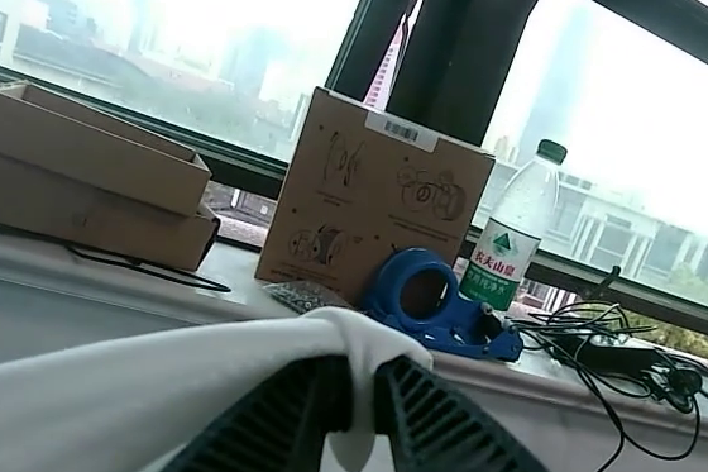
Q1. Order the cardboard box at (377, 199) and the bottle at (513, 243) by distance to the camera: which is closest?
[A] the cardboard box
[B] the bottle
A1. A

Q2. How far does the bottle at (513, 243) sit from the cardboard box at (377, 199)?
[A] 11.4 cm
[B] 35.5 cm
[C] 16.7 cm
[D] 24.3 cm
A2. C

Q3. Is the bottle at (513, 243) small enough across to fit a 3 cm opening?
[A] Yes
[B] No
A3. B

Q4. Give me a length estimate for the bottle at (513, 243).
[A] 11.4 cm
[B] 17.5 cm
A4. B

